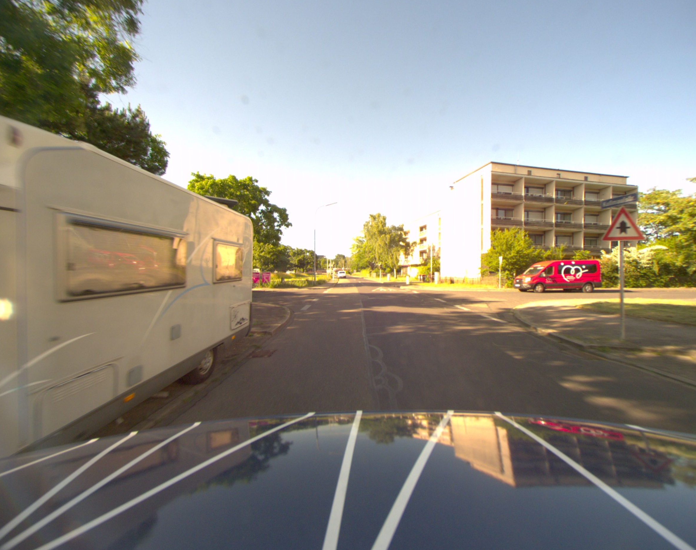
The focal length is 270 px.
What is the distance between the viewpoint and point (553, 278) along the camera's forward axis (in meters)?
19.1

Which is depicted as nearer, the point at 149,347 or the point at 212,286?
the point at 149,347

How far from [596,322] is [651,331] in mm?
1396

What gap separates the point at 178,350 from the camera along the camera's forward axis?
3.28 metres

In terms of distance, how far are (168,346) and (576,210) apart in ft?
136

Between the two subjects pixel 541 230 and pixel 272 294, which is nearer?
pixel 272 294

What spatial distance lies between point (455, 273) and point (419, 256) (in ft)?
84.5

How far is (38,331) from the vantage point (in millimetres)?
1858

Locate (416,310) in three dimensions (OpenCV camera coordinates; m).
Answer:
(2.91, 1.50, 11.19)

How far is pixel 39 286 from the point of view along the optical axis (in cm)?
185

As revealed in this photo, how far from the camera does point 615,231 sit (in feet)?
17.9

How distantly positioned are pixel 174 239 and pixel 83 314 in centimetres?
121

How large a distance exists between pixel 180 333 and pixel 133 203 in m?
1.54

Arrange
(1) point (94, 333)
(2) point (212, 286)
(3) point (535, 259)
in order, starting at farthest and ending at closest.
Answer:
1. (3) point (535, 259)
2. (2) point (212, 286)
3. (1) point (94, 333)

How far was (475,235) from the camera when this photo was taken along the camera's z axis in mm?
30082

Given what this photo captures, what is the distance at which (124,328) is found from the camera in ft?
8.23

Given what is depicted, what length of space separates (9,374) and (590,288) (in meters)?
26.5

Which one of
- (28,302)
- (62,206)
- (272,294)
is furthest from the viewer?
(272,294)

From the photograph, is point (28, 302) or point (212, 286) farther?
point (212, 286)

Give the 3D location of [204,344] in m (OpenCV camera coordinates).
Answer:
(-1.95, 0.95, 3.80)

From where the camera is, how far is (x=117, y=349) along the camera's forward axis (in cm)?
245

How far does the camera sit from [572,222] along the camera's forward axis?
31423mm

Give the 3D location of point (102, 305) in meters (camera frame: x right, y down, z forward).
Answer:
(-2.04, 0.26, 2.35)
